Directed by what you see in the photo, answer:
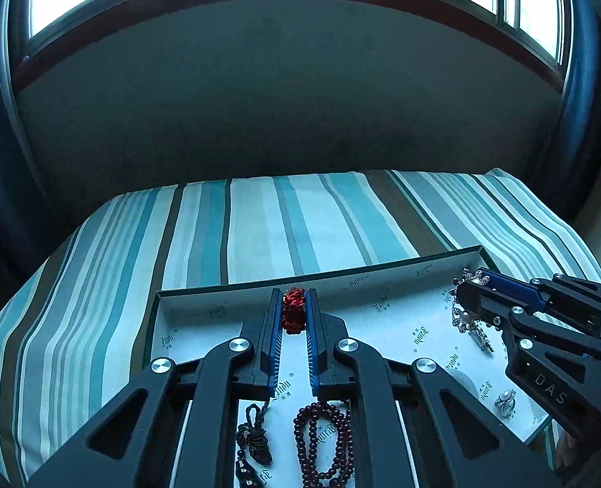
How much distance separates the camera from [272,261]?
0.841ft

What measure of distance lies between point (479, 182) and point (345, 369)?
52.7 centimetres

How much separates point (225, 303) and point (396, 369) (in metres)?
0.17

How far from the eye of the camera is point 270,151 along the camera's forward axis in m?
0.59

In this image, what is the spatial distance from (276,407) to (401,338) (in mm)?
119

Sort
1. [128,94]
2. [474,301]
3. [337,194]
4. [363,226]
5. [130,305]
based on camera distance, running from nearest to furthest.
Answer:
[474,301]
[130,305]
[363,226]
[337,194]
[128,94]

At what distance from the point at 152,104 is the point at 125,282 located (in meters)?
0.43

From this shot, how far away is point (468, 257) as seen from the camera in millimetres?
229

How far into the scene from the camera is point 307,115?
538 millimetres

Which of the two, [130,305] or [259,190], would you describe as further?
[259,190]

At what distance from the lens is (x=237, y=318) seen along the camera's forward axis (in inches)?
8.20

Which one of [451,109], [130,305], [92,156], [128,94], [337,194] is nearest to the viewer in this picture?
[130,305]

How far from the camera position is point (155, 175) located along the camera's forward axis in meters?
0.57

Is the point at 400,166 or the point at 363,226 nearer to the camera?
the point at 363,226

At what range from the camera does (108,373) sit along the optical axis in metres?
0.16

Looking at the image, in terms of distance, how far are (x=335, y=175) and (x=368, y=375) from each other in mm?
367

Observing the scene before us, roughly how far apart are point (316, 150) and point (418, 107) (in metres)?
0.32

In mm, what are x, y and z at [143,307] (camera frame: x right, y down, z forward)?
(-167, 70, 225)

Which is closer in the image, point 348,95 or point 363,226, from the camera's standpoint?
point 363,226

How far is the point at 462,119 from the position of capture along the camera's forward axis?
0.59 meters

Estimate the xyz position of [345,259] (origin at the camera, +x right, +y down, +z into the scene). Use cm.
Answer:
(4.7, 1.6, 26.0)

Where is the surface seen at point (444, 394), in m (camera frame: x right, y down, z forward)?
(0.040, 0.042, 0.051)

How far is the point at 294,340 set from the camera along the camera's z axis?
0.20 meters
